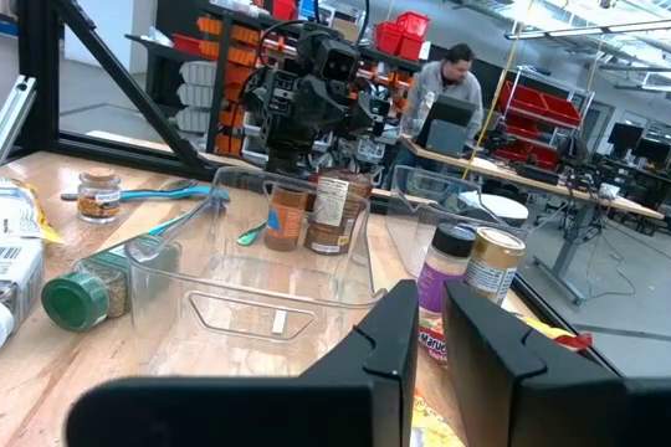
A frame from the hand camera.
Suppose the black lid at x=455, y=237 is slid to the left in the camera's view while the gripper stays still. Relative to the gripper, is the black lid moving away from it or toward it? toward it
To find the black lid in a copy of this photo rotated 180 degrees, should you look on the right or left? left
